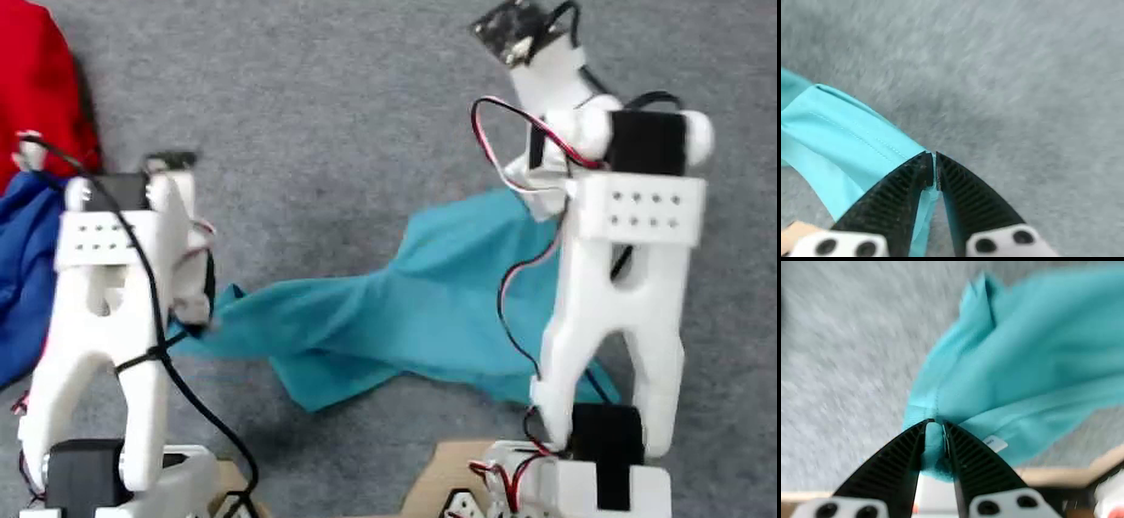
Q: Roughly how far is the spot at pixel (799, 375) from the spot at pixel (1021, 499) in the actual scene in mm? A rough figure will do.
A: 198
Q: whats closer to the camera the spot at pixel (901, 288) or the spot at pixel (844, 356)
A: spot at pixel (901, 288)
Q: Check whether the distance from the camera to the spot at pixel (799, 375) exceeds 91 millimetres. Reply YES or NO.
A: YES
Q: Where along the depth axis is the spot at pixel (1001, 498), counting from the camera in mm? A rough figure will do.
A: 75
